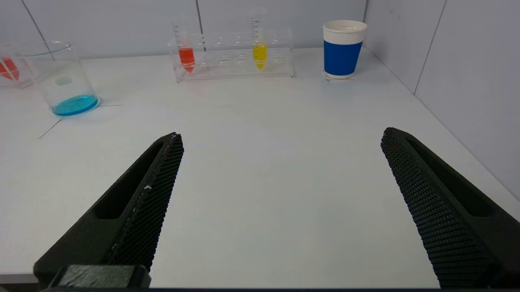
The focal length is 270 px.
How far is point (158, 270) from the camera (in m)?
0.22
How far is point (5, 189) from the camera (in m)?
0.31
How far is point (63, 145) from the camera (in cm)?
37.6
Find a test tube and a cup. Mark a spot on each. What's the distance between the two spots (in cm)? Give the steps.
Test tube: at (261, 60), depth ≈ 51.2 cm
Cup: at (343, 31), depth ≈ 44.2 cm
Offset across the image ≈ 14.1 cm
Depth offset = 51.2 − 44.2 = 7.0 cm
Straight-line distance = √(offset across the image² + depth offset²) = √(14.1² + 7.0²) = 15.7 cm
